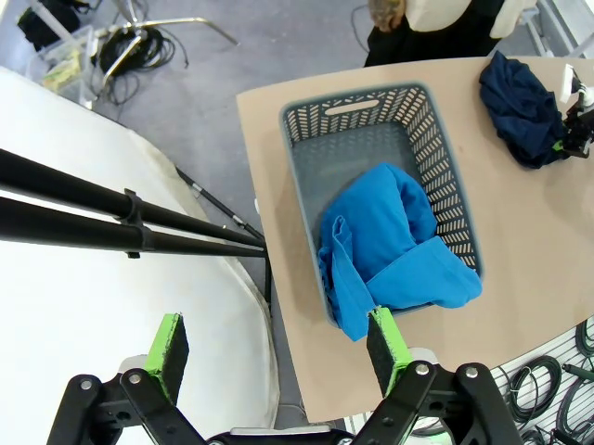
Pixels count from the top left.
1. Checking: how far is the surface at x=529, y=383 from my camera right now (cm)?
62.9
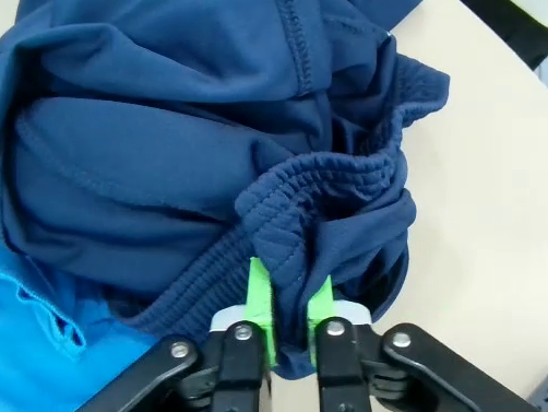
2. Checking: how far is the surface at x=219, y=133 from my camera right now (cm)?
13.8
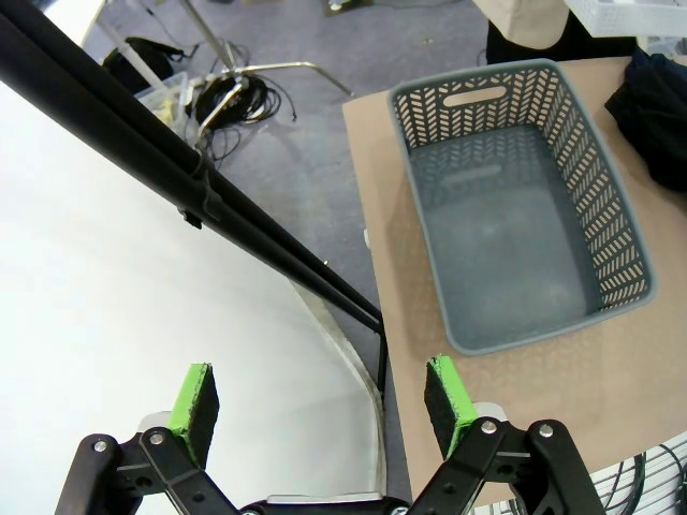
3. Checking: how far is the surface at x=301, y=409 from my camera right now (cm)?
78.9
